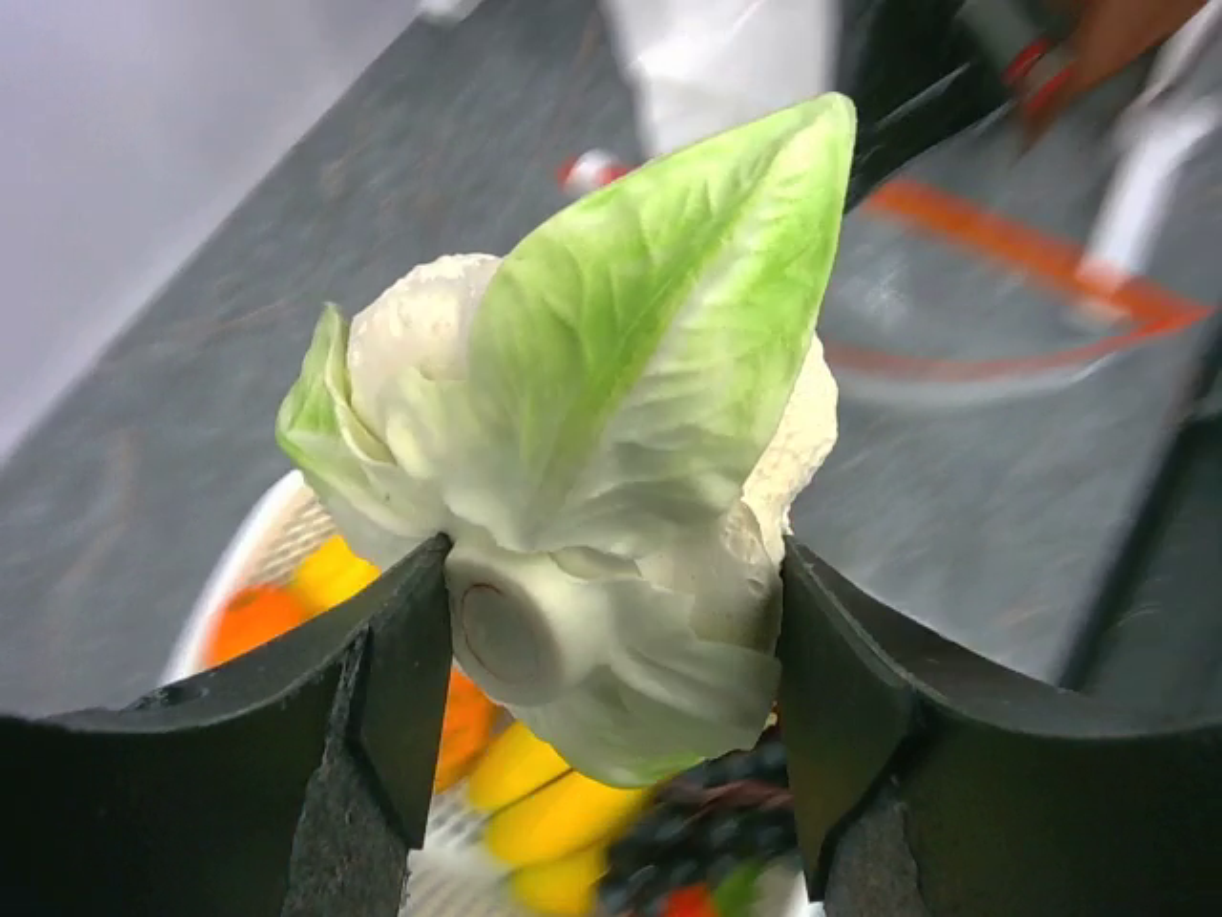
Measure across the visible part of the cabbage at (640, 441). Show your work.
True span ≈ 8.9 cm
Endpoints: (542, 224), (765, 719)
Span in the image = sqrt((765 - 542)^2 + (719 - 224)^2) = 543 px
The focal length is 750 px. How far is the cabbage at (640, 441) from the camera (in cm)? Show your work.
Depth = focal length * true span / span in the image = 750 * 8.9 / 543 = 12.3 cm
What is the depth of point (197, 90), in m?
0.561
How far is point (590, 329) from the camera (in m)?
0.109
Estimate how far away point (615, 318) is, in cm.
10.8
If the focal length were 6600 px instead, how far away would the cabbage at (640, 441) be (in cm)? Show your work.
Depth = focal length * true span / span in the image = 6600 * 8.9 / 543 = 108.2 cm
